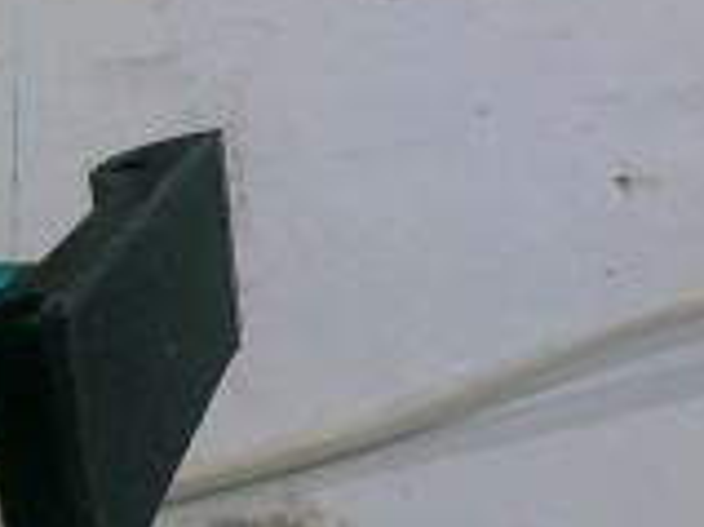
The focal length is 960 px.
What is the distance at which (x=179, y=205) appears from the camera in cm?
9.2

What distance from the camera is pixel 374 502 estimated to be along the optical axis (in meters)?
0.199

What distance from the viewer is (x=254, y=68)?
34.5 cm

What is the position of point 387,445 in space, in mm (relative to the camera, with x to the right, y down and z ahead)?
(8, 38, 210)

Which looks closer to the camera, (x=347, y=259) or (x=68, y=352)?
(x=68, y=352)

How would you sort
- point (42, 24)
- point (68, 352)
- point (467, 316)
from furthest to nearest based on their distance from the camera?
point (42, 24) → point (467, 316) → point (68, 352)

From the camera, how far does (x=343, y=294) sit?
0.816 feet

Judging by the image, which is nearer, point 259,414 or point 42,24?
point 259,414

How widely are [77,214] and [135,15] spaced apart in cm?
13.2

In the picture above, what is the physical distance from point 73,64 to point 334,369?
0.600ft

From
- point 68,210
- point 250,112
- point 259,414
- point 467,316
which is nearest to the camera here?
point 259,414

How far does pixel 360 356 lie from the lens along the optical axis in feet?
0.760

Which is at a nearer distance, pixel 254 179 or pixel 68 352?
pixel 68 352

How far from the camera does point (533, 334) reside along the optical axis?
23.3 cm

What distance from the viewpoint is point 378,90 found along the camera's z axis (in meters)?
0.331

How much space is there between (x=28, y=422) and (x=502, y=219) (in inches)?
8.19

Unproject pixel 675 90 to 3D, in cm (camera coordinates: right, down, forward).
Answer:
(11.4, -6.1, 32.5)

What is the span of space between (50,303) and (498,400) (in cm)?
15.7

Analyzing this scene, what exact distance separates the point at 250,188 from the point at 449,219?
60 millimetres

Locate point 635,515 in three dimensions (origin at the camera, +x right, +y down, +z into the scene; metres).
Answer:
(0.057, 0.051, 0.192)

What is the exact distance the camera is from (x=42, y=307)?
7.3 centimetres

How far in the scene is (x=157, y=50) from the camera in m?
0.357
